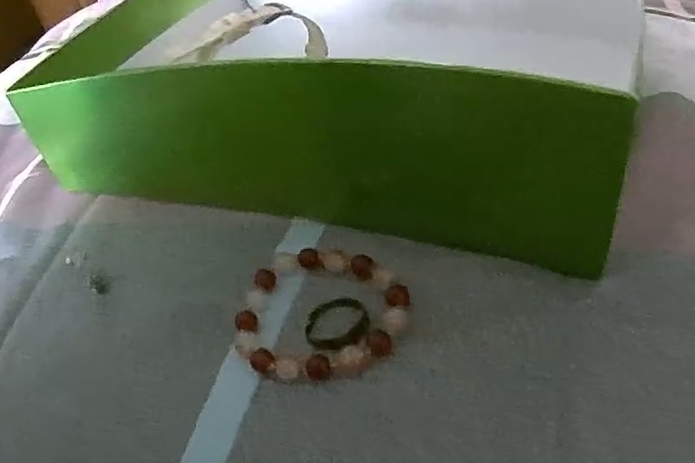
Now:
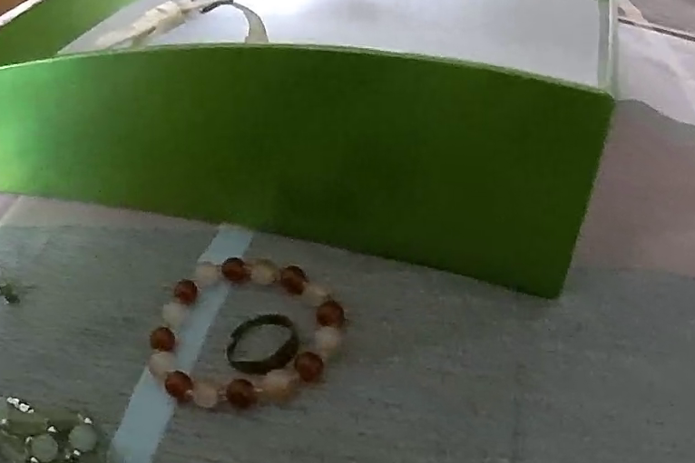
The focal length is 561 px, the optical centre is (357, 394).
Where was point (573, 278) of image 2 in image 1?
[613, 262]
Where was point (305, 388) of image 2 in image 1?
[376, 362]
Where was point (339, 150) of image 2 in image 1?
[399, 151]
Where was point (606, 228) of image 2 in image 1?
[646, 216]
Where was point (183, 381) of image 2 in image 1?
[266, 357]
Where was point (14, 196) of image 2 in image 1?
[93, 195]
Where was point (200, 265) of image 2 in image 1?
[277, 255]
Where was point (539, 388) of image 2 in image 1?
[583, 361]
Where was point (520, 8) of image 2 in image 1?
[562, 7]
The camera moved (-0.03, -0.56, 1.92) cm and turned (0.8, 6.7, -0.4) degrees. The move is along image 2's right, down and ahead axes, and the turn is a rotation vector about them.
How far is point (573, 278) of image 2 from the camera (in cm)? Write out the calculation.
Same point in image 1: (613, 262)
Lens distortion: too large to triangulate
Depth by eye ≈ 17.1 cm
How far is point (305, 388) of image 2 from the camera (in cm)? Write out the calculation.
Same point in image 1: (376, 362)
Lens distortion: small
Corrected for the turn = (376, 362) rotated by (-0.8, -6.7, 0.4) degrees = (310, 370)
Disparity in y = 370 − 388 = -18 px
Pixels from centre = 370 − 394 = -24 px
Depth = (focal length × move down − pixels from centre × move ahead) / disparity = (561 × (-0.56) − (-24) × 1.92) / (-18) = (-314.16 − (-46.08)) / (-18) = -268.08 / (-18) = 14.9 cm
